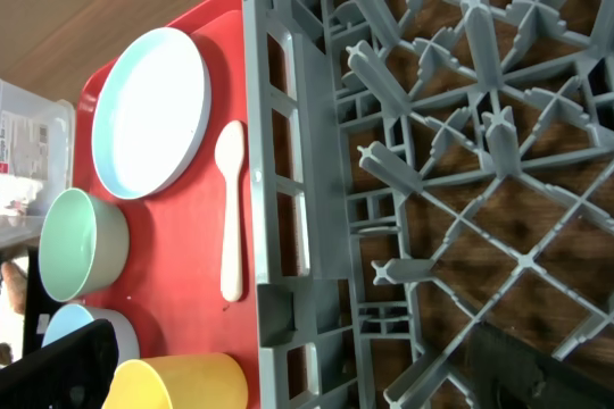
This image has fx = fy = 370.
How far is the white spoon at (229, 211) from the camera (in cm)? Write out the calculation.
Real size: about 15.6 cm
Opposite edges: (229, 123), (229, 301)
Size in the image = 301 - 123 = 178 px
Depth = focal length * real size / size in the image = 370 * 15.6 / 178 = 32.4 cm
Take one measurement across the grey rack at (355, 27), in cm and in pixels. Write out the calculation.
Real size: about 15.7 cm
Opposite edges: (252, 203), (592, 203)
Size in the image = 592 - 252 = 340 px
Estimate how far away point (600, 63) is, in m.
0.19
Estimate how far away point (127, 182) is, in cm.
40.6
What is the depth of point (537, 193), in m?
0.20
